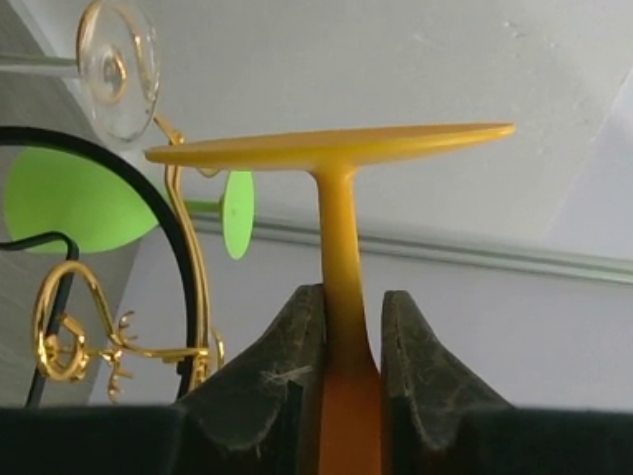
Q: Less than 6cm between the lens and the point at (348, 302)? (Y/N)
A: N
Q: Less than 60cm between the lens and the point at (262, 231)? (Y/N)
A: N
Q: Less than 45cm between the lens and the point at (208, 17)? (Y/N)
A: N
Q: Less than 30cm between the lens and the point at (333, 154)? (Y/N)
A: Y
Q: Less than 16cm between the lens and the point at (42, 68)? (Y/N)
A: N
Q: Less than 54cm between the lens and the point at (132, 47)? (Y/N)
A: Y
